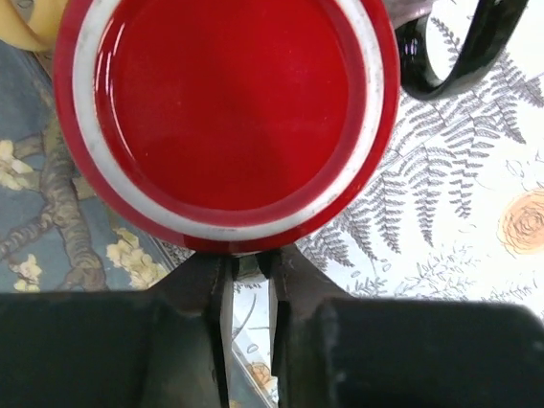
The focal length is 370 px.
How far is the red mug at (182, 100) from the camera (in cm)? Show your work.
True size ~ 7.7 cm
Edges: (56, 100), (396, 100)
Size in the image = 396 - 56 = 340 px
Depth = focal length * true size / size in the image = 370 * 7.7 / 340 = 8.4 cm
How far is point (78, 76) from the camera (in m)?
0.080
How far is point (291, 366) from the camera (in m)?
0.072
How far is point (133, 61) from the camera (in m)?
0.082
